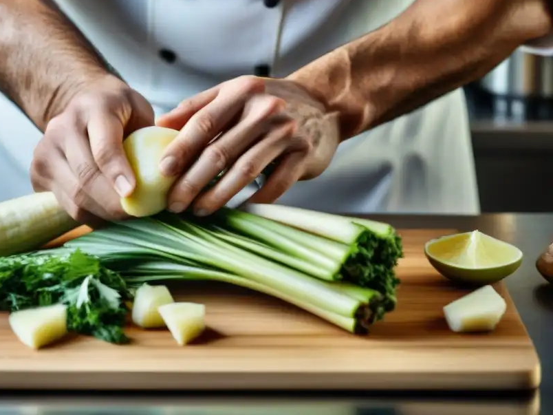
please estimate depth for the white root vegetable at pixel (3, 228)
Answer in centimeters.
115.6 cm
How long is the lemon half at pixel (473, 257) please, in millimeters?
67 mm
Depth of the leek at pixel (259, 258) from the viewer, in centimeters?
109.5 cm
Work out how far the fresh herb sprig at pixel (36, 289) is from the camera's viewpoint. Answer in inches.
42.1 in
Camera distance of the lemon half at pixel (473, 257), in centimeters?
113.5 cm
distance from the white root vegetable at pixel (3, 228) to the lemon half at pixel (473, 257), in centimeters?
33.3 cm
